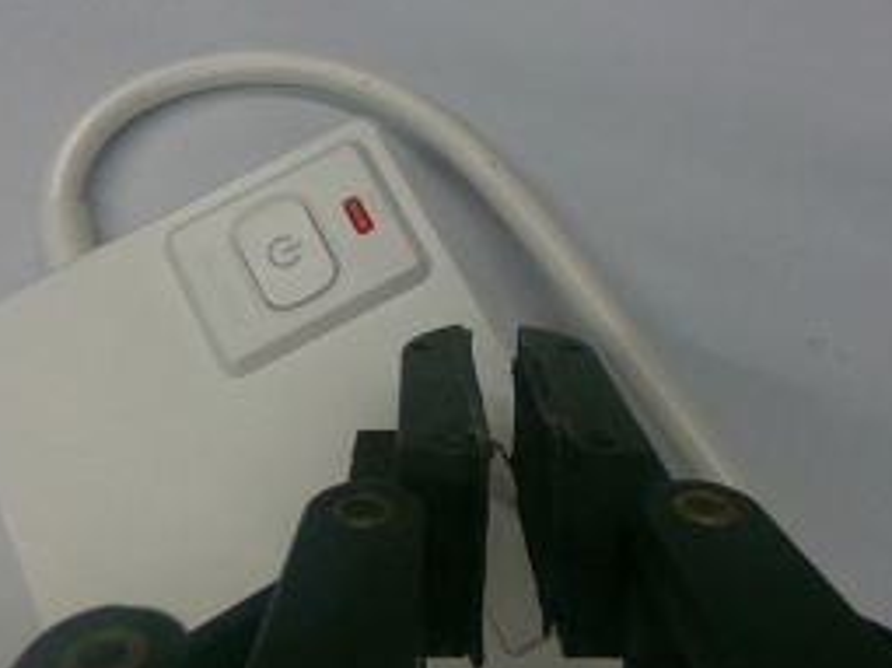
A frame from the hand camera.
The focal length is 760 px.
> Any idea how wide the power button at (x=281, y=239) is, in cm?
1.3
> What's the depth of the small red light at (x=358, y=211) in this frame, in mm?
127
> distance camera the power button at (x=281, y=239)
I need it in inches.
5.0
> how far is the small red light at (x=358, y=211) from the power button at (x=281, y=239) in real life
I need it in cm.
1.4
